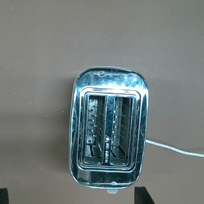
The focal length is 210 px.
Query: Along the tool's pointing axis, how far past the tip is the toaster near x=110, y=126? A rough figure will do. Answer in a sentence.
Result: The along-axis distance from the fingertips to the toaster near x=110, y=126 works out to 11 inches.
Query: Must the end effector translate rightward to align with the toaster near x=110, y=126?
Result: Yes
